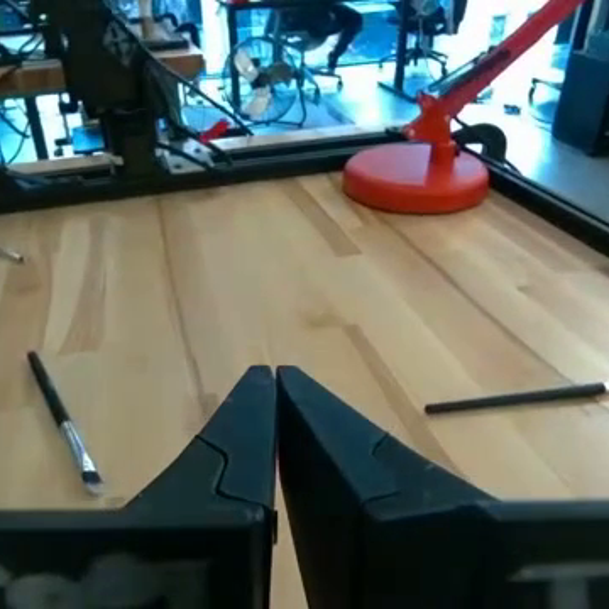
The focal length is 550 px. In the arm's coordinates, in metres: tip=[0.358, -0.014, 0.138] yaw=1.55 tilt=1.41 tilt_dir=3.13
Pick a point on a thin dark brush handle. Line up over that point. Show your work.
Thin dark brush handle: at (589, 389)
Spot straight below the gripper: below the image
Gap right in the image ≈ 0.184 m
Gap up in the image ≈ 0.161 m
Image right, in the arm's axes = (cos(yaw), sin(yaw)) = (cos(1.55), sin(1.55)) = (0.021, 1.000)
Image up, in the arm's axes = (-sin(yaw), cos(yaw)) = (-1.000, 0.021)
Move = gap right · image right + gap up · image up = 0.184 · (0.021, 1.000) + 0.161 · (-1.000, 0.021) = (-0.157, 0.187) m
Goal = tip + move = (0.358, -0.014) + (-0.157, 0.187) = (0.201, 0.173) m
Distance to move = √((-0.157)² + 0.187²) = 0.244 m
Already lined up (within 0.02 m)? 0.244 ≥ 0.02, so no
